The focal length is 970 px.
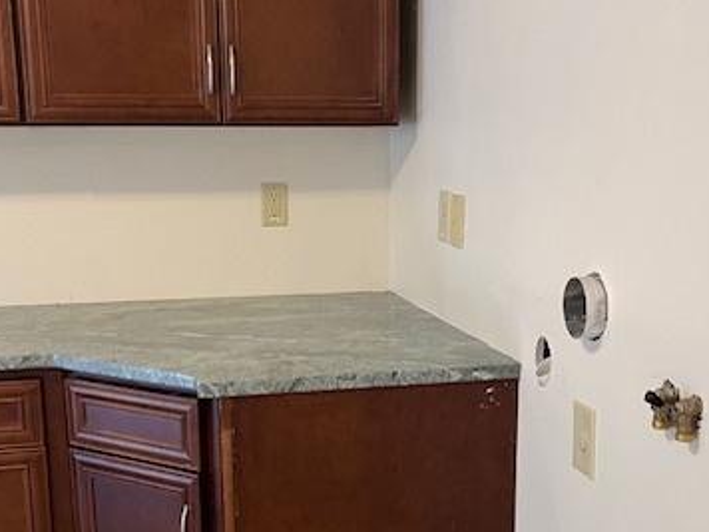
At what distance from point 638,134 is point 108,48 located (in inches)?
51.6

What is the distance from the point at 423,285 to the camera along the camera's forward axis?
97.5 inches

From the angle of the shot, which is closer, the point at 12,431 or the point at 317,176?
the point at 12,431

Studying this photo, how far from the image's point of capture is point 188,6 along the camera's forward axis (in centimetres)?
226

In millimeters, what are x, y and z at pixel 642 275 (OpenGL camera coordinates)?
(418, -15, -1401)

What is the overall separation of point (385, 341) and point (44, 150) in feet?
3.57

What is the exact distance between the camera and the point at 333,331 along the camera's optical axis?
2188mm

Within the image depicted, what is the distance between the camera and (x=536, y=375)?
180 centimetres

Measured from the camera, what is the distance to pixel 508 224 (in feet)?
6.25

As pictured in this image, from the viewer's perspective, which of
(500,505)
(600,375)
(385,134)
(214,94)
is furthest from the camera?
(385,134)

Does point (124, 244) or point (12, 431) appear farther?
point (124, 244)

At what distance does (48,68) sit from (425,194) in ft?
3.02

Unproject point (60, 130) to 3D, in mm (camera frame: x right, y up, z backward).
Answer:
(-753, 345, -2539)

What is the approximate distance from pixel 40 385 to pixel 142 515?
1.14ft

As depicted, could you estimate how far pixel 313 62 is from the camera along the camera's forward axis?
2344 millimetres

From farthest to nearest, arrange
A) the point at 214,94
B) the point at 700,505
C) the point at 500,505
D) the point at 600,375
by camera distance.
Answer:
the point at 214,94
the point at 500,505
the point at 600,375
the point at 700,505

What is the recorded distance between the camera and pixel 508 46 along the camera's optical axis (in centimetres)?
187

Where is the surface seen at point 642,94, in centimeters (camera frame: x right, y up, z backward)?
(41, 24, -139)

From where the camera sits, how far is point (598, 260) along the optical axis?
1539 mm

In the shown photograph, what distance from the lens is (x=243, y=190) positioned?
2.66 meters

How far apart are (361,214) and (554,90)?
1.11 meters

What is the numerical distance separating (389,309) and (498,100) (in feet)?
2.37

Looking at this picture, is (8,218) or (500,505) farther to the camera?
(8,218)
